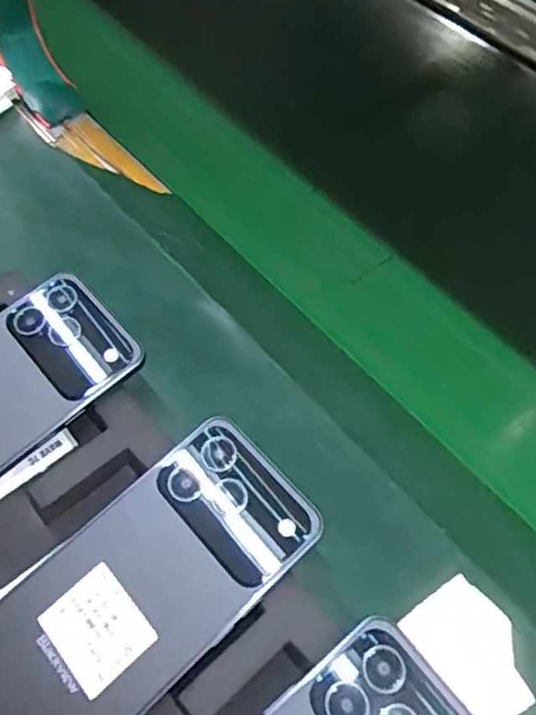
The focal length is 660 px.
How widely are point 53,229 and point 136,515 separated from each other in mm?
219

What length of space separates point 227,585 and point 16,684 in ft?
0.315

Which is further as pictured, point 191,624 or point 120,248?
point 120,248

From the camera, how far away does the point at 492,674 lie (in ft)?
1.075

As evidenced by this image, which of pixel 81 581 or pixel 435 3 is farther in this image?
pixel 435 3

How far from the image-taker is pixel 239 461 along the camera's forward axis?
0.316 meters

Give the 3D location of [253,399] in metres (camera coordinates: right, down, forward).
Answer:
(-0.009, 0.023, 0.381)

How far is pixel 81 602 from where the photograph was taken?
0.946 ft

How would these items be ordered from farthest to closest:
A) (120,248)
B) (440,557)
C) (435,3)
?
(435,3) > (120,248) > (440,557)

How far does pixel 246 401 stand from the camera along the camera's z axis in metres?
0.378

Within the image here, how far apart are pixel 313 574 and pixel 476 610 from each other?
8.5 centimetres

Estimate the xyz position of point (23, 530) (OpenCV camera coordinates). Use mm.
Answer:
(-119, 83, 319)

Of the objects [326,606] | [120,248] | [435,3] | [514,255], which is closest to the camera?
[326,606]

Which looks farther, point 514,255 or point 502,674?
point 514,255

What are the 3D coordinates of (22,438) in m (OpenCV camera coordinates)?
(-0.121, 0.039, 0.318)

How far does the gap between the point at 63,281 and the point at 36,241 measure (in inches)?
3.71

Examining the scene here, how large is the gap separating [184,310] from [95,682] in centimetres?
21.0

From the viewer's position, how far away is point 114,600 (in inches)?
11.38

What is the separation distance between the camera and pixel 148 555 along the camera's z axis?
0.975 ft

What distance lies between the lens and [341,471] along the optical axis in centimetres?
37.0

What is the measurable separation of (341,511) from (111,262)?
21.2 centimetres

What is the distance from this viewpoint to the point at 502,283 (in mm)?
653

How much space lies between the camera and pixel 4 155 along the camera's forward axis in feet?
1.524
